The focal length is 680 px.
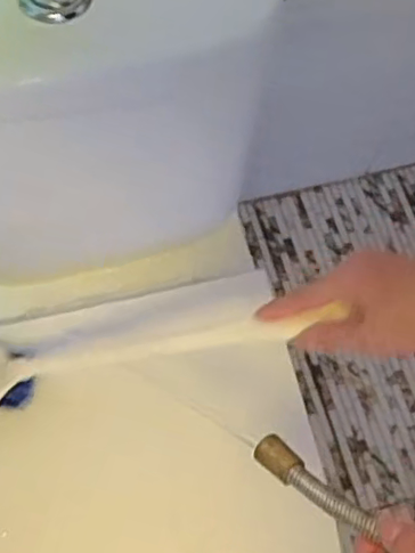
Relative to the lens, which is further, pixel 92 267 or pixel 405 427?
pixel 405 427

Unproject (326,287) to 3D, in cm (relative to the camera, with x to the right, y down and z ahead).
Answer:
(8.4, 0.8, 48.6)

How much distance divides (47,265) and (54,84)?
0.30 metres

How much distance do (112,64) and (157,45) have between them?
4.0 cm

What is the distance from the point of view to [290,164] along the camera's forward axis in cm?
120.8

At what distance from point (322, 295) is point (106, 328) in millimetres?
311

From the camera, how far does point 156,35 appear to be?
0.53 m

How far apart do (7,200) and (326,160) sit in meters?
0.71

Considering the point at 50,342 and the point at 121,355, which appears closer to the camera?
the point at 121,355

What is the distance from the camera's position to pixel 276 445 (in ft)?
1.43

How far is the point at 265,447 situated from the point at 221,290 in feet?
1.12

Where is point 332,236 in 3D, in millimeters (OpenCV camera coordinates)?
(232, -75, 1279)

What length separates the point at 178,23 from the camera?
535 mm

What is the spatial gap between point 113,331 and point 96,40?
0.32 m

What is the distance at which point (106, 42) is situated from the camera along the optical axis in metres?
0.53

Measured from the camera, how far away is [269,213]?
1.28m

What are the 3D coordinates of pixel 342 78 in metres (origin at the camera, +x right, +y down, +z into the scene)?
(0.201, -0.296, 1.021)

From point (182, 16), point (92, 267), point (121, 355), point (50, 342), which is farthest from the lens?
point (92, 267)

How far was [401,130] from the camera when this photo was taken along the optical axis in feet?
4.09

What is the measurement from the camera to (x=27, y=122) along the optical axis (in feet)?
1.79

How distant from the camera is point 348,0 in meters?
0.85

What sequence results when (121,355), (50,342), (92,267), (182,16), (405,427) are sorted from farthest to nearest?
1. (405,427)
2. (92,267)
3. (50,342)
4. (121,355)
5. (182,16)

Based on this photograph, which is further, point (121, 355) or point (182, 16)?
point (121, 355)
